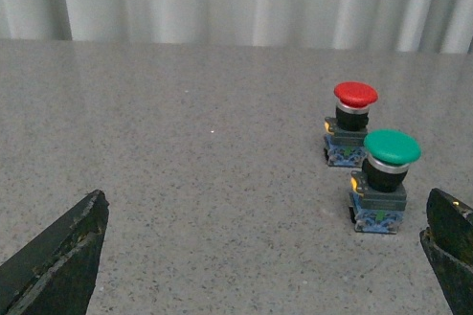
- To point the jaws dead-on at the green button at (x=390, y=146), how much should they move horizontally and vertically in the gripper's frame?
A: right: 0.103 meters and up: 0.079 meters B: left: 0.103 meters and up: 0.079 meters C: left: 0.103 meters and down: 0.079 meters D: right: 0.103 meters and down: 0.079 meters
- D
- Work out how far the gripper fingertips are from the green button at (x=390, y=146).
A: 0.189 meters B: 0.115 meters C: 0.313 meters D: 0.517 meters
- A
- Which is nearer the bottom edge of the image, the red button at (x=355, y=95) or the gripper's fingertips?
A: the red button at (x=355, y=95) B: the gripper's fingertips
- B
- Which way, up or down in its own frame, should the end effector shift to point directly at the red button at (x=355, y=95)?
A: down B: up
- A
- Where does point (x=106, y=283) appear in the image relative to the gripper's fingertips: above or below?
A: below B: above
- A
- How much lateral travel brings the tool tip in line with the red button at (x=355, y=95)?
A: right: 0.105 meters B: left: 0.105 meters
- A
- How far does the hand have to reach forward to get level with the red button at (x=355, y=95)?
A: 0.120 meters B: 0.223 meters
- B
